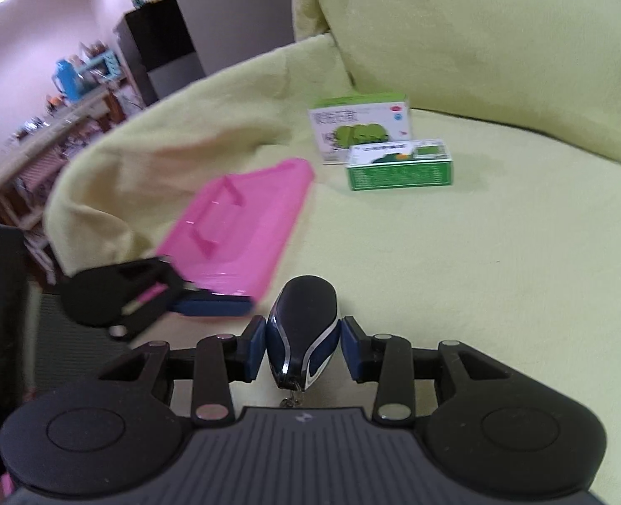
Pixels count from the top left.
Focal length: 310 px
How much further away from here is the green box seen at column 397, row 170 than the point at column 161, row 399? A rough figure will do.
Estimated 24 cm.
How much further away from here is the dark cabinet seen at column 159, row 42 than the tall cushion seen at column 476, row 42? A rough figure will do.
Estimated 88 cm.
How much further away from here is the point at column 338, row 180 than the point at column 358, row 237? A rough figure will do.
Estimated 8 cm.
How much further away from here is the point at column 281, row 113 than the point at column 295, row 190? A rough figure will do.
Estimated 17 cm.
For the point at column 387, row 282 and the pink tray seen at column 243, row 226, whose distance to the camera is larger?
Farther: the pink tray seen at column 243, row 226
